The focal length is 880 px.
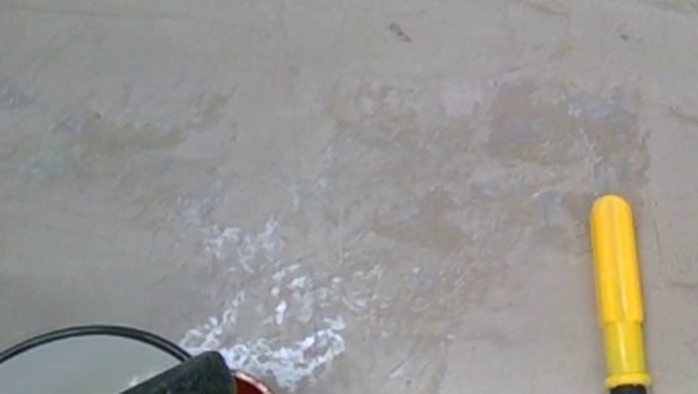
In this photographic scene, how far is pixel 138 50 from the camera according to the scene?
0.427 metres

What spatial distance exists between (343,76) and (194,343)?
5.19 inches

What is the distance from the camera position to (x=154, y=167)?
40.3cm

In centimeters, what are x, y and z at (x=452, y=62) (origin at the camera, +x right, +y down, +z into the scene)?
(4.8, -6.1, 40.6)

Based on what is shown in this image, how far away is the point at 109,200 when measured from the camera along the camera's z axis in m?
0.400

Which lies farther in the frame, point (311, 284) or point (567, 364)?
point (311, 284)

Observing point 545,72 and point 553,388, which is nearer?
point 553,388

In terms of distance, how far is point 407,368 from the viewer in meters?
0.356

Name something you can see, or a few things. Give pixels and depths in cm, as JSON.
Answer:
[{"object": "yellow screwdriver", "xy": [618, 308], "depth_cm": 33.8}]

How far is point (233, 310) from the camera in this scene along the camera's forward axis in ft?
1.230

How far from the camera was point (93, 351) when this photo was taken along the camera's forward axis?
276 millimetres

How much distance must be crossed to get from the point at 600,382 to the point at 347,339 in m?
0.103

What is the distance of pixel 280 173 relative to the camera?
15.55 inches

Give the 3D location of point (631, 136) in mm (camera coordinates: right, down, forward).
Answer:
(126, -27, 381)

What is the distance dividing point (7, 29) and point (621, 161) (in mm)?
281

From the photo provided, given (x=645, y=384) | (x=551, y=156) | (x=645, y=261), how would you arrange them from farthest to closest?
(x=551, y=156) > (x=645, y=261) > (x=645, y=384)

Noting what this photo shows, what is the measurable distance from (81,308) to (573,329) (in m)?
0.198

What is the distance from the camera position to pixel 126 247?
1.283 feet
